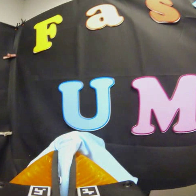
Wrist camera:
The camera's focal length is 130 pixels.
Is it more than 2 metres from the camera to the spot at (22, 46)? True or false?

False.

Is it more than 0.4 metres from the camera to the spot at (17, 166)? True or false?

True.

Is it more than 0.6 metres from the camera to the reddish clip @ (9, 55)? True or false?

True.

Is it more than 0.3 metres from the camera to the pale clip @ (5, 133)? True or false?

True.

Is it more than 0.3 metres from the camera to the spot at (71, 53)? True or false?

True.

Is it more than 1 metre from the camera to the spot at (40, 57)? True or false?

False.

